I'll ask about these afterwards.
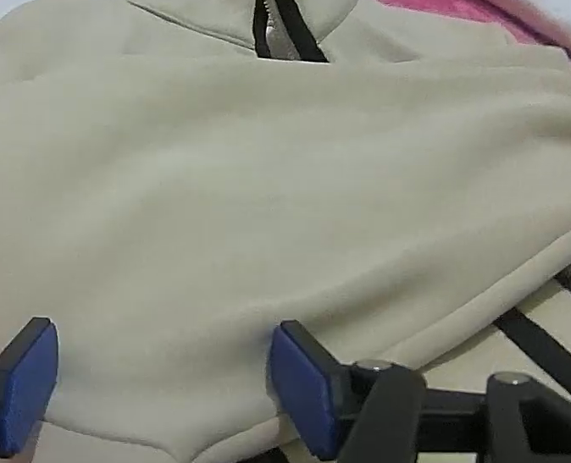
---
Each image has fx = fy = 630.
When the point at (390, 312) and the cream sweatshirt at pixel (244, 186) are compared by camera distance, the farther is the cream sweatshirt at pixel (244, 186).
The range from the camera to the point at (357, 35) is 38 centimeters.
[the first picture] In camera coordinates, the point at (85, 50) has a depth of 27 centimeters.
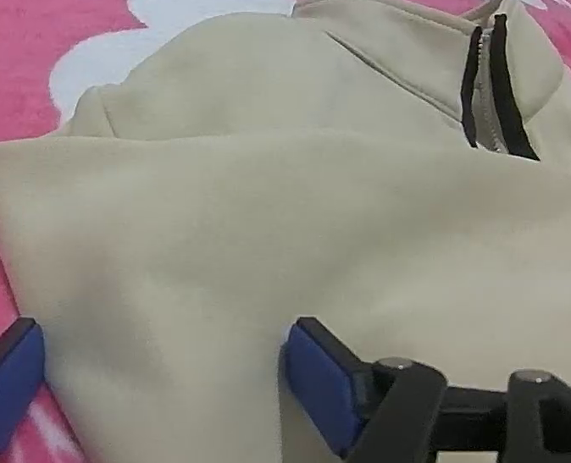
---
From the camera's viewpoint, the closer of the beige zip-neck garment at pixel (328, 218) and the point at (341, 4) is the beige zip-neck garment at pixel (328, 218).
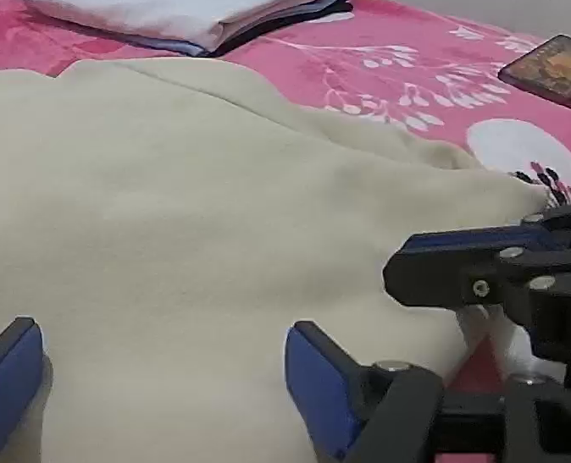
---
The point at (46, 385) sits 14 centimeters from the camera.
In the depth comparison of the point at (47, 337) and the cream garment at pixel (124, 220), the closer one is the point at (47, 337).
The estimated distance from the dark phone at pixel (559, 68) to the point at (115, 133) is 43 centimeters.
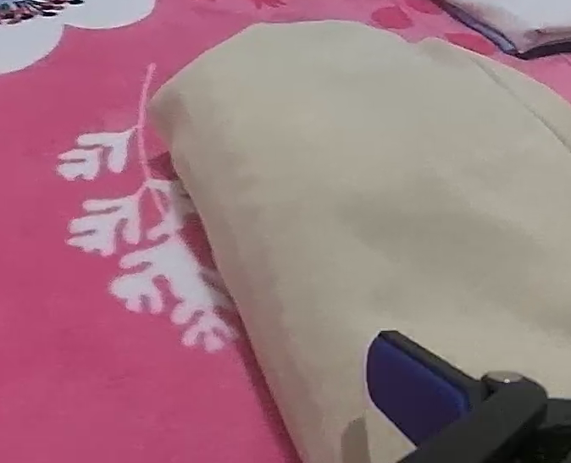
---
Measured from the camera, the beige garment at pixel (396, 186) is 23 centimeters away.
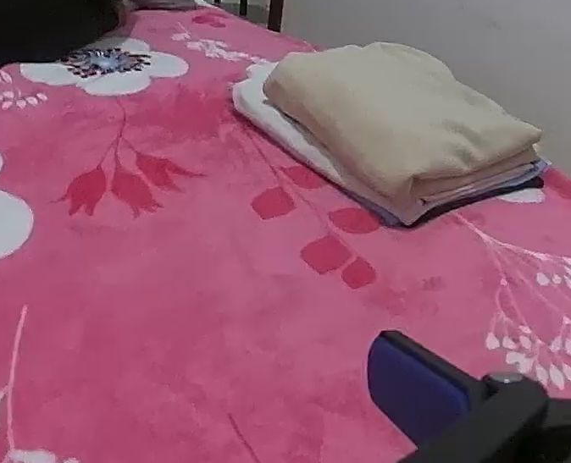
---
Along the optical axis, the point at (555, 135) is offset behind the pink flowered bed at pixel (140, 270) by 98 centimeters.
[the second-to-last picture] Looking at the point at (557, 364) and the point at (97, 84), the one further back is the point at (97, 84).
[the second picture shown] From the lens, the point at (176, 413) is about 13 centimeters away.
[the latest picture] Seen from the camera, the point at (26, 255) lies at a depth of 44 centimeters.
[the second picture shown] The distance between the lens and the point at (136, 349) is 14 centimeters.
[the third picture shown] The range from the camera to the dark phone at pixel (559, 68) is 51 centimeters.
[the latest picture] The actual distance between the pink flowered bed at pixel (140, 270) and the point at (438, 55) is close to 144 centimeters.
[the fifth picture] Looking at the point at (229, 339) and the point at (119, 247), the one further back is the point at (119, 247).
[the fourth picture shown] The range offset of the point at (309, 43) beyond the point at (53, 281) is 4 centimeters.
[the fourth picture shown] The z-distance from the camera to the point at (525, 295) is 23 centimeters.
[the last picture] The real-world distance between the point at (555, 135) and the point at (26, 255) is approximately 133 centimeters.
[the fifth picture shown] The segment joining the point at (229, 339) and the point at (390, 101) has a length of 32 centimeters.
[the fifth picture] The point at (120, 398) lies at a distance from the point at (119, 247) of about 16 centimeters.
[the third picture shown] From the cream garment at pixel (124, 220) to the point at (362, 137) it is 13 centimeters.
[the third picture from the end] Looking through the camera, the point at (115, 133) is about 23 centimeters away.
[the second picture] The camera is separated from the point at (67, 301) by 15 centimeters.
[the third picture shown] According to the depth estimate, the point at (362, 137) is 28 centimeters from the camera.
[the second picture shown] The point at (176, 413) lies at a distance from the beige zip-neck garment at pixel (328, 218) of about 7 centimeters.
